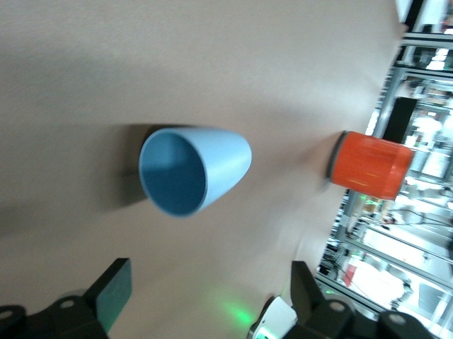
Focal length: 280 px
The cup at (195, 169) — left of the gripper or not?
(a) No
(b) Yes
b
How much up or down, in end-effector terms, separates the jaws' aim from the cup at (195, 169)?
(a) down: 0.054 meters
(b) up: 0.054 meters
b
